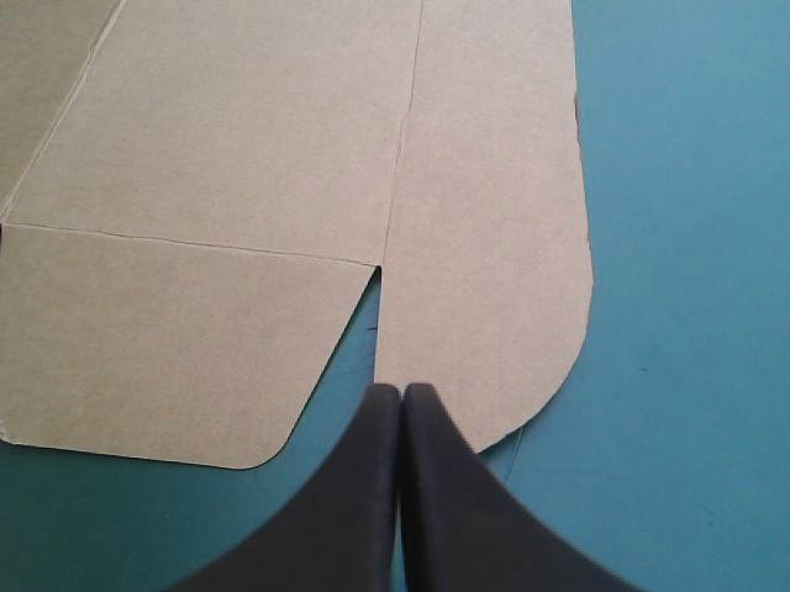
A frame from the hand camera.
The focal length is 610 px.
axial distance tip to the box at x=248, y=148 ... 0.211 m.
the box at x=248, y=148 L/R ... Left.
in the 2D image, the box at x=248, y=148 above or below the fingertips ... Above.
